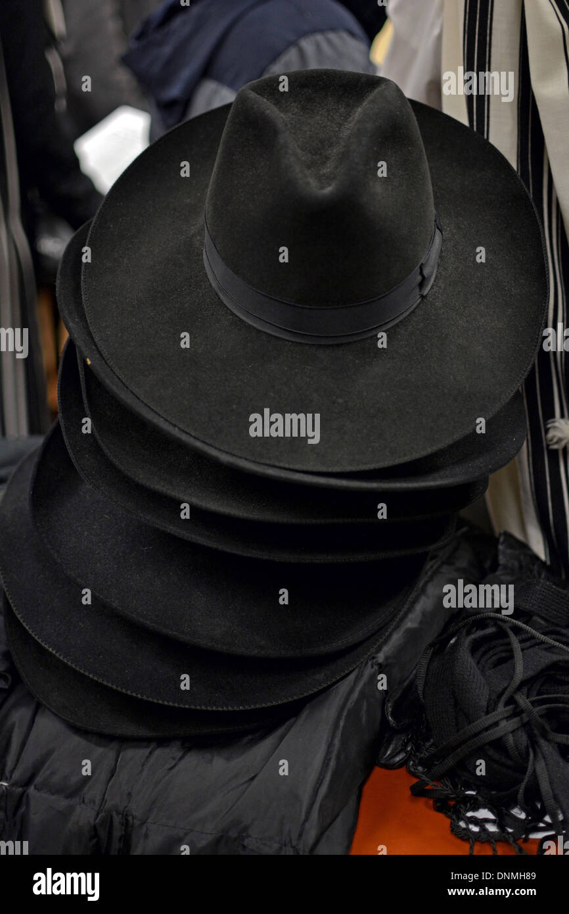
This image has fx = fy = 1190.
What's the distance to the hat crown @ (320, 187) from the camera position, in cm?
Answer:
That's 83.6cm.
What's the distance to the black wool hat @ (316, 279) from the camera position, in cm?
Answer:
That's 84.4cm.
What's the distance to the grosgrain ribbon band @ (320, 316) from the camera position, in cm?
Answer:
That's 85.8cm.
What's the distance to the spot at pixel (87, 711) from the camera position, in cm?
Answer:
That's 94.1cm.
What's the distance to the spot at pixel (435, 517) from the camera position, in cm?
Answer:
That's 92.7cm.
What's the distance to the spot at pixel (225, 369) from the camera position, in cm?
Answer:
That's 86.9cm.
